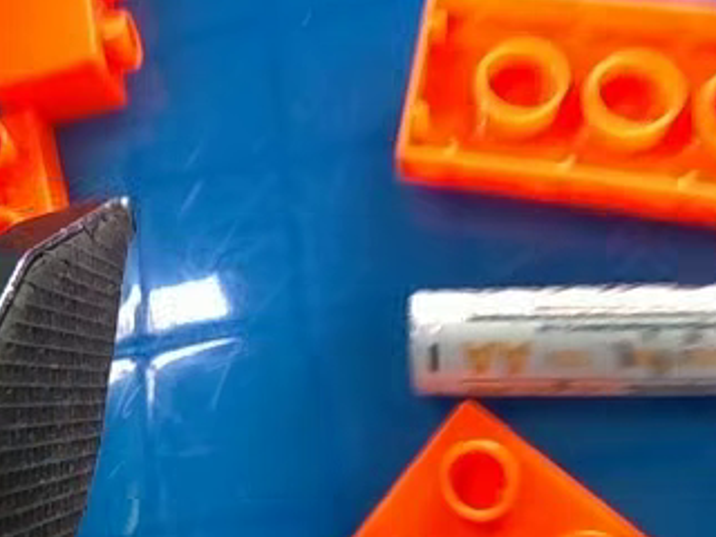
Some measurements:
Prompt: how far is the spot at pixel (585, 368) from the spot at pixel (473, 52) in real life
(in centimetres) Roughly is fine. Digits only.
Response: 5

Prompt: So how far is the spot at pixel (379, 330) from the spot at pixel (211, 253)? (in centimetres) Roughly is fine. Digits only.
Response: 3

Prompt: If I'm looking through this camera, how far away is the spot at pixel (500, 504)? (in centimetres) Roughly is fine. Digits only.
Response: 11

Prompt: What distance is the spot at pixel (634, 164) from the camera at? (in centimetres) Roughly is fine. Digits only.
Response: 13

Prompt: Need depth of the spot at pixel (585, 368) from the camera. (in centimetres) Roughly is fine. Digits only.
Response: 12

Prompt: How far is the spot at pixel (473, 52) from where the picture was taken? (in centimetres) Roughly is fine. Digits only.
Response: 14

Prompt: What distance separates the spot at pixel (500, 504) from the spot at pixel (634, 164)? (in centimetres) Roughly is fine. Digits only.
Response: 5

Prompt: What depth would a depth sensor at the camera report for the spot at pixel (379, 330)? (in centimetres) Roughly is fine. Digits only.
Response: 14

